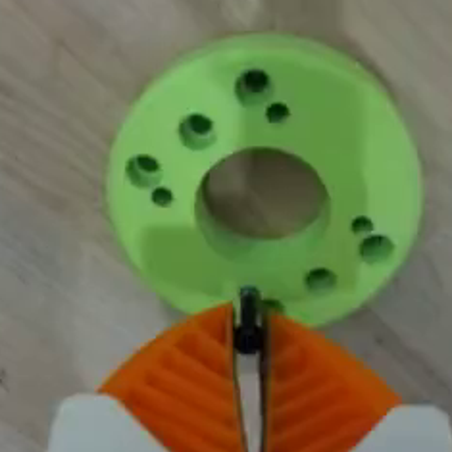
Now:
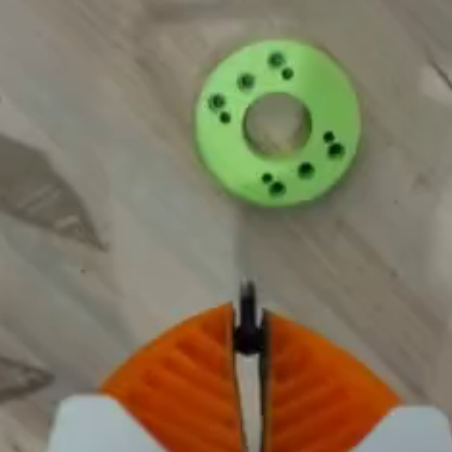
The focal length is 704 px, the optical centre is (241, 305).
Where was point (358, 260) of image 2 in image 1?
[412, 387]
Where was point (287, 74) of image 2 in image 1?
[276, 112]
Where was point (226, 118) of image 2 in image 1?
[163, 196]
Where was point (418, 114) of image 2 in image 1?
out of view
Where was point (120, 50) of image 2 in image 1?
out of view
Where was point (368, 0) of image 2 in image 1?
out of view
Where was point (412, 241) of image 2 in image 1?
out of view
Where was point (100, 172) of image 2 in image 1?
out of view
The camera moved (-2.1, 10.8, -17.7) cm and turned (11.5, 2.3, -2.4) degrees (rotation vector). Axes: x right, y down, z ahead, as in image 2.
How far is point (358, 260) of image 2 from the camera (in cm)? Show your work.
In image 1: (412, 387)
Lens distortion: small
Corrected for the turn = (412, 387) rotated by (-11.5, -2.3, 2.4) degrees = (383, 541)
Shift in y = 541 - 260 = 281 px
Pixels from centre = 541 - 305 = 236 px
Depth = (focal length * move down - pixels from centre * move ahead) / shift = (704 * 10.8 - 236 * (-17.7)) / 281 = (7603.2 - (-4177.2)) / 281 = 11780.4 / 281 = 41.9 cm
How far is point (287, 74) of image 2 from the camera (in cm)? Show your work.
In image 1: (276, 112)
Lens distortion: small
Corrected for the turn = (276, 112) rotated by (-11.5, -2.3, 2.4) degrees = (252, 259)
Shift in y = 259 - 74 = 185 px
Pixels from centre = 259 - 305 = -46 px
Depth = (focal length * move down - pixels from centre * move ahead) / shift = (704 * 10.8 - (-46) * (-17.7)) / 185 = (7603.2 - 814.2) / 185 = 6789 / 185 = 36.7 cm
